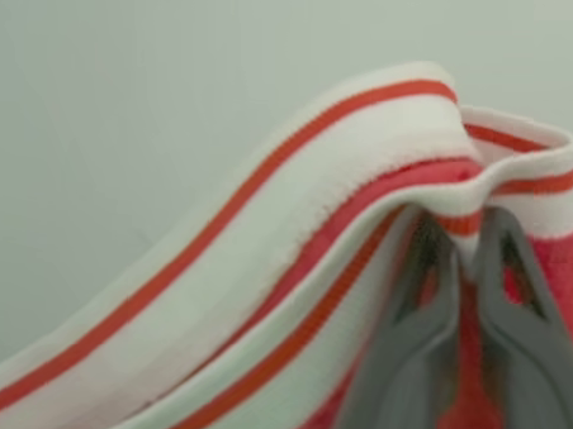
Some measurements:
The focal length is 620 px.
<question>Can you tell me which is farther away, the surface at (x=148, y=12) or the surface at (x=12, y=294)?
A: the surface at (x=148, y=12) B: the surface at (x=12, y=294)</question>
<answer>B</answer>
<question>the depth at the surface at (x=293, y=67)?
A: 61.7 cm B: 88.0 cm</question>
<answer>A</answer>
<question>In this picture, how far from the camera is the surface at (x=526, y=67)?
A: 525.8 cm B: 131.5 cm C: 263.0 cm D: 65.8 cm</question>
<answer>D</answer>
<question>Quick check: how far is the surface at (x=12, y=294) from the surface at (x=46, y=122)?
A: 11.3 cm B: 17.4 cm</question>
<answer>B</answer>
